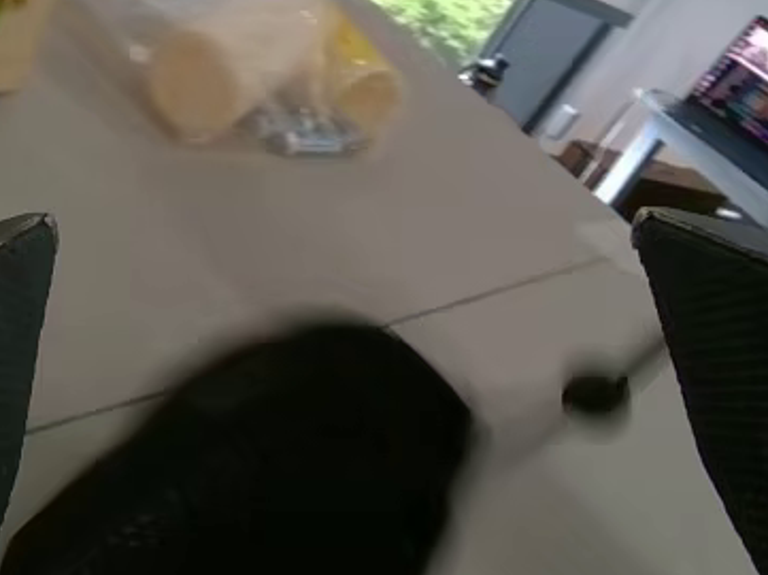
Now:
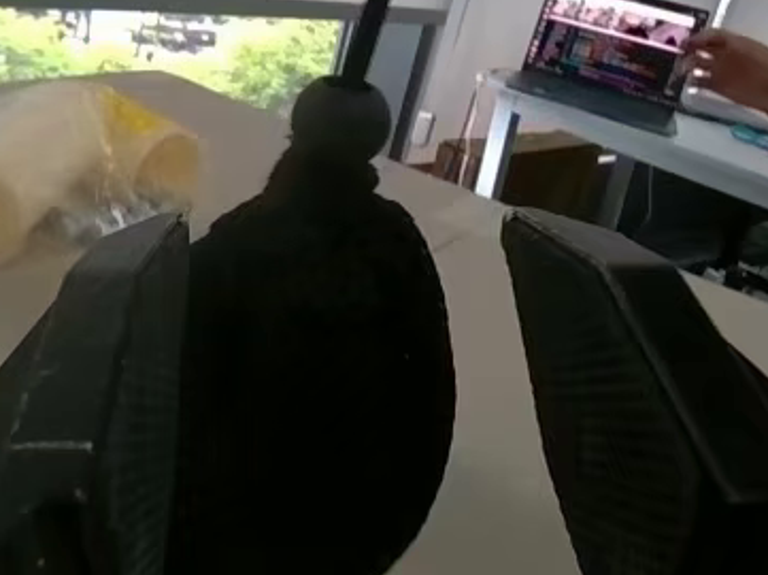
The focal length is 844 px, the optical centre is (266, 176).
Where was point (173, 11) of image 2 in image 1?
out of view
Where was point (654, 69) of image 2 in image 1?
out of view
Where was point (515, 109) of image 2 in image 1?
[662, 136]
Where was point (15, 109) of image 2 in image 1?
[254, 0]
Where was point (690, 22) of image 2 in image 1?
out of view
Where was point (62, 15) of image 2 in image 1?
out of view
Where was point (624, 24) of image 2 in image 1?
out of view
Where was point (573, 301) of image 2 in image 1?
on the gripper
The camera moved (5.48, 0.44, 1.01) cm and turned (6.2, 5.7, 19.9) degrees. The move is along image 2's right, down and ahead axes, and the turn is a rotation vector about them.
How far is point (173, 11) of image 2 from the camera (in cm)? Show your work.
Same point in image 1: out of view, so can't triangulate
Depth by eye ≈ 101.0 cm
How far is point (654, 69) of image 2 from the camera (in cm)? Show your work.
Same point in image 1: out of view, so can't triangulate
Depth by eye ≈ 142.4 cm
